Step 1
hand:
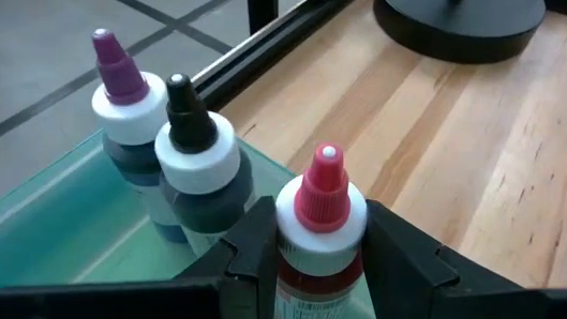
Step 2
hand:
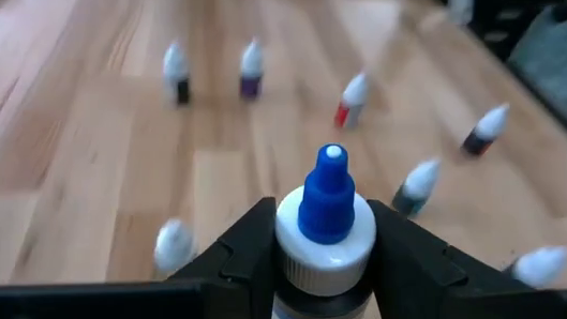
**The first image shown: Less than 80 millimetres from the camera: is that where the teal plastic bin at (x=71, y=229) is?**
no

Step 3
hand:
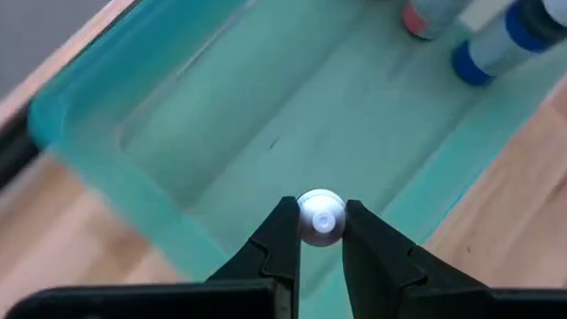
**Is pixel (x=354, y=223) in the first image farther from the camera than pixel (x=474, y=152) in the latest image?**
no

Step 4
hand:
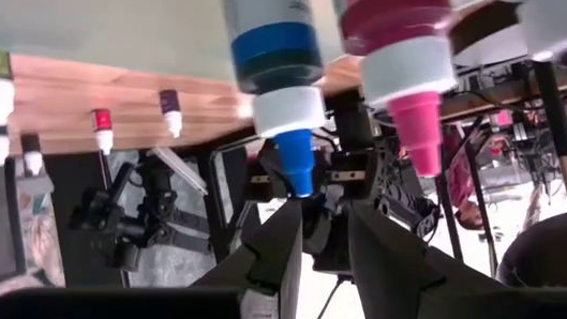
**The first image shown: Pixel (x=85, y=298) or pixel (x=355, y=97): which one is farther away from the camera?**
pixel (x=355, y=97)

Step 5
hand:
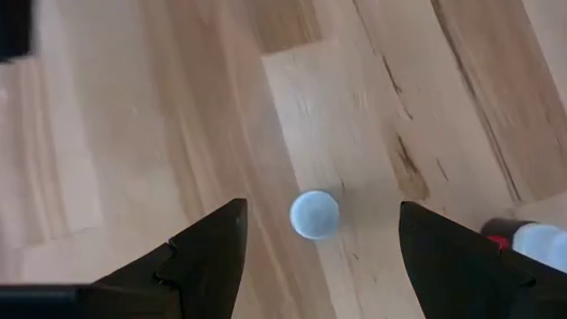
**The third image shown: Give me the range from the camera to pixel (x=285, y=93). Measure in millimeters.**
238 millimetres

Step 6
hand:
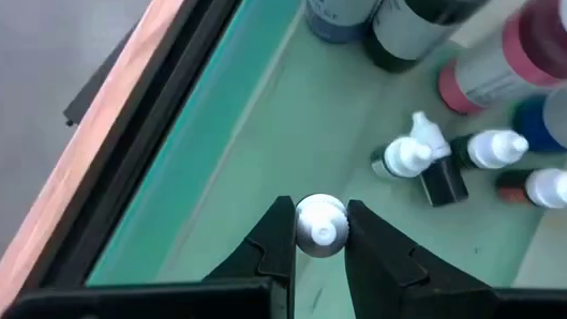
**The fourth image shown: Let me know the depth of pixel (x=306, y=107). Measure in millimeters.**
124 millimetres

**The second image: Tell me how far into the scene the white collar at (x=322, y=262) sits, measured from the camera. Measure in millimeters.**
85 millimetres

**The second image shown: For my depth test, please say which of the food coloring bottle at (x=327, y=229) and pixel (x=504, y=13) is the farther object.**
pixel (x=504, y=13)

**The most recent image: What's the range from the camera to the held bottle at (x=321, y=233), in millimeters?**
87 millimetres

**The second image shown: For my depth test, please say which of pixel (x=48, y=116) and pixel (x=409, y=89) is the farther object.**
pixel (x=409, y=89)

